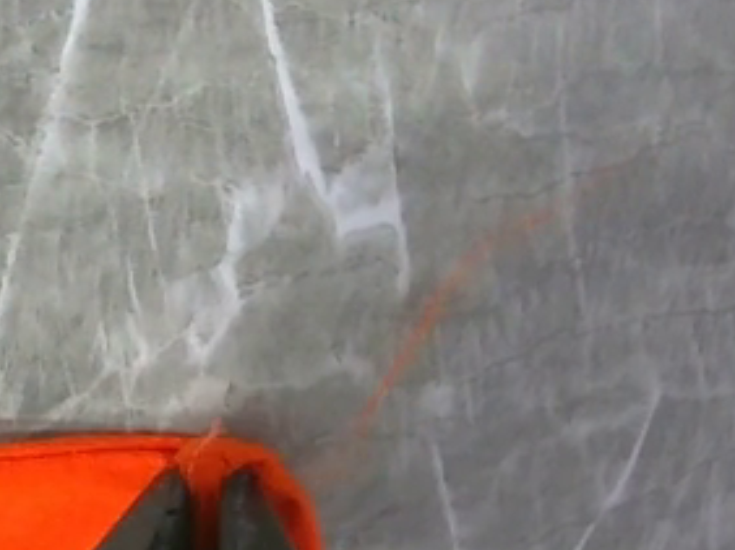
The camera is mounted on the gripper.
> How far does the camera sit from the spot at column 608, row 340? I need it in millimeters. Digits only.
149
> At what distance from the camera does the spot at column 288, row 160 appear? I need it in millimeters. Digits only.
134
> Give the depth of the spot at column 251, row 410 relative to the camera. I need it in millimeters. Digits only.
145
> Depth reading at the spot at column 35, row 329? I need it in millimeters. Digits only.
136
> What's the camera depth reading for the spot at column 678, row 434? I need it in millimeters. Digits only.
156
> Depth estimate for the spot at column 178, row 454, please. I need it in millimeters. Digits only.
144
